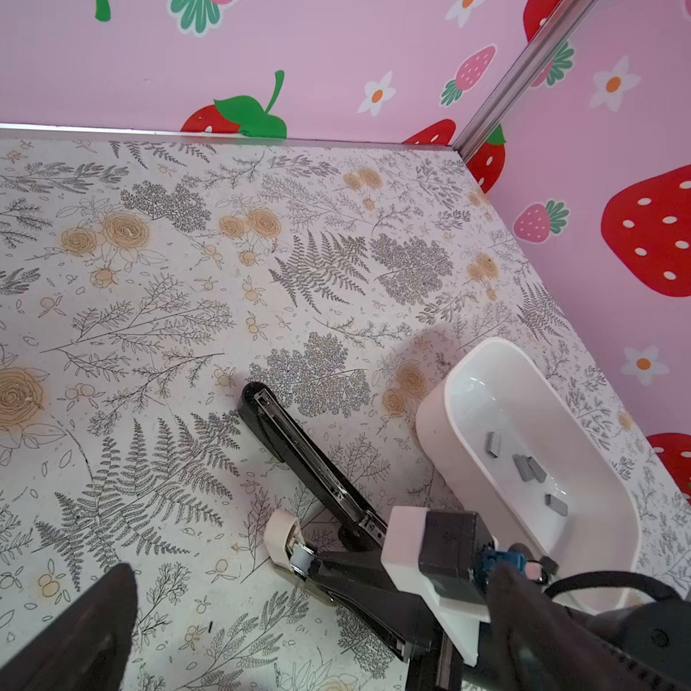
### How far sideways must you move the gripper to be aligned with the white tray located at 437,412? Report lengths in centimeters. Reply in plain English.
Compared with the fingertips, the white tray located at 437,412 sits off to the side by 12.0 centimeters to the right.

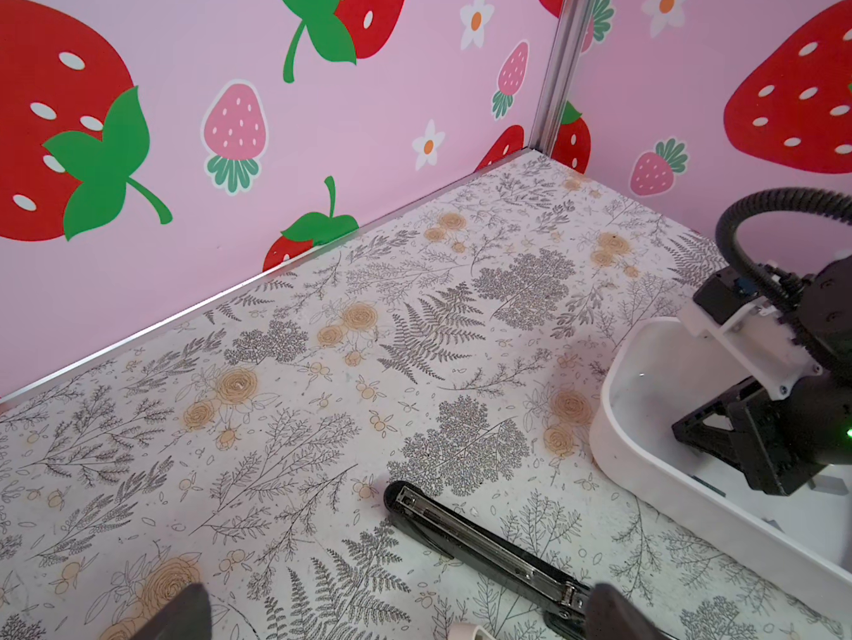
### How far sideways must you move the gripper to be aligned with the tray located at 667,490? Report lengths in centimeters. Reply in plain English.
Compared with the fingertips, the tray located at 667,490 sits off to the side by 20.3 centimeters to the right.

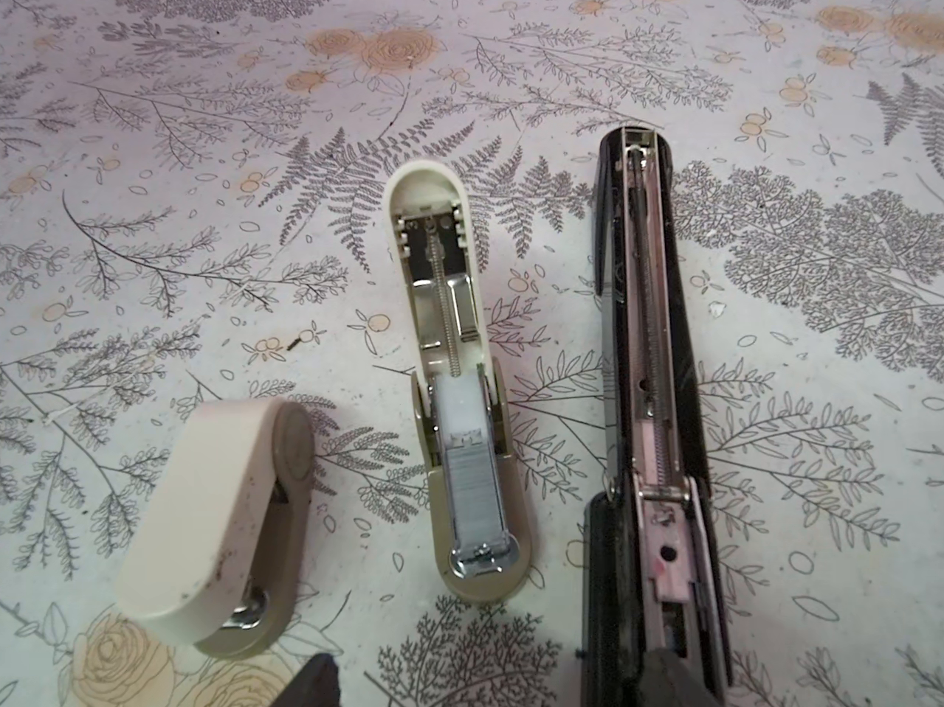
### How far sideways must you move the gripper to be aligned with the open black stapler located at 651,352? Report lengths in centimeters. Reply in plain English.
Compared with the fingertips, the open black stapler located at 651,352 sits off to the side by 4.8 centimeters to the right.

